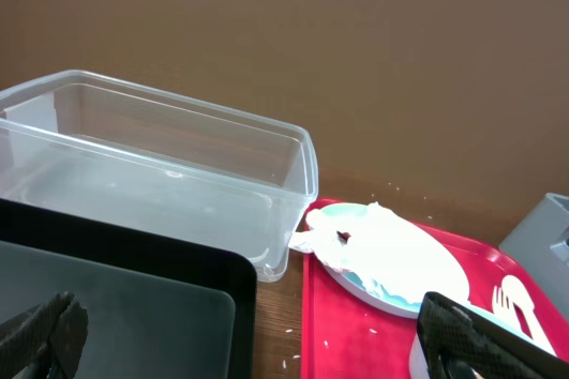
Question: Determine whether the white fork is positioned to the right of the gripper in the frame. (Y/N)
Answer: Y

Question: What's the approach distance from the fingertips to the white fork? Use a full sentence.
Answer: The axial distance from the jaws to the white fork is 0.224 m.

